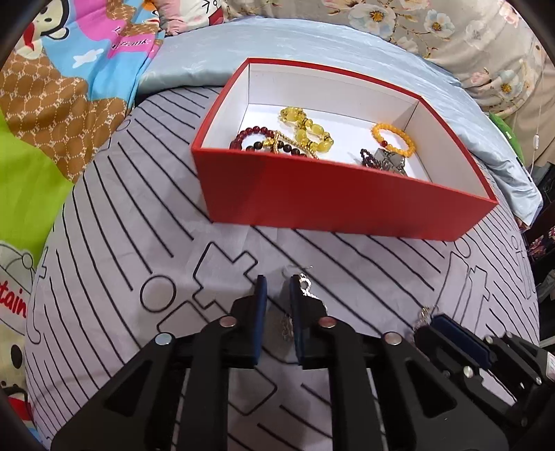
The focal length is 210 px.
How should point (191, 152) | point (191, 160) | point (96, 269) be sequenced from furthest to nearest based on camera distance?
point (191, 160), point (96, 269), point (191, 152)

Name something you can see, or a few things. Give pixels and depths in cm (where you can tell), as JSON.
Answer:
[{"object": "cartoon quilt", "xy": [62, 87]}, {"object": "pale blue pillow", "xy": [194, 59], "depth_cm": 25.2}, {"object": "red box", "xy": [333, 194], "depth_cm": 11.4}, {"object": "silver flower earring", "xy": [307, 290]}]

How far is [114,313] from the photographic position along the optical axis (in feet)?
0.335

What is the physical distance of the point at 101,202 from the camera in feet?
0.469

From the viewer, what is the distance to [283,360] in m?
0.105

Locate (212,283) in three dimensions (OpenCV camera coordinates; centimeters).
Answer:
(-4.1, 3.6, 12.5)

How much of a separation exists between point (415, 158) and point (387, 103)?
0.080 metres

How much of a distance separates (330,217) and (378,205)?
0.032 metres

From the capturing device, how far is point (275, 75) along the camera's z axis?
0.671ft

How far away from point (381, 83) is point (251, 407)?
331mm

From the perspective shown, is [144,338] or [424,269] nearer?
[144,338]

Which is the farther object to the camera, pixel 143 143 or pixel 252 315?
pixel 143 143

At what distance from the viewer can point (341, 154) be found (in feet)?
0.653

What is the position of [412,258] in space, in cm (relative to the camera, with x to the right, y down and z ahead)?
(10.8, 2.7, 14.4)

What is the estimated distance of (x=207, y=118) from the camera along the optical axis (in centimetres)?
11.0

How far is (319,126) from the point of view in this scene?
8.03 inches

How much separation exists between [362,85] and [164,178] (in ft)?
0.793

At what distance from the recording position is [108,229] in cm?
13.1
